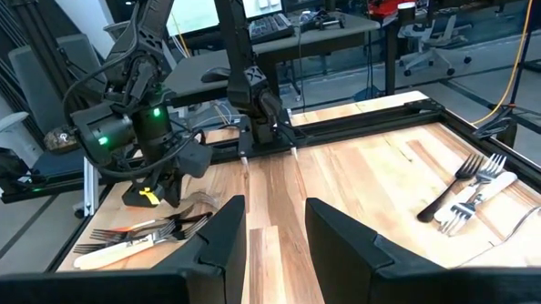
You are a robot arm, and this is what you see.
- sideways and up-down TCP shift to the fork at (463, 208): right: 0.27 m and down: 0.15 m
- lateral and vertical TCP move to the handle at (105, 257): left: 0.25 m and down: 0.25 m
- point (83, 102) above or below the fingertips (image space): above
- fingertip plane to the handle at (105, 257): 0.28 m
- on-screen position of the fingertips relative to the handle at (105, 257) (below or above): above
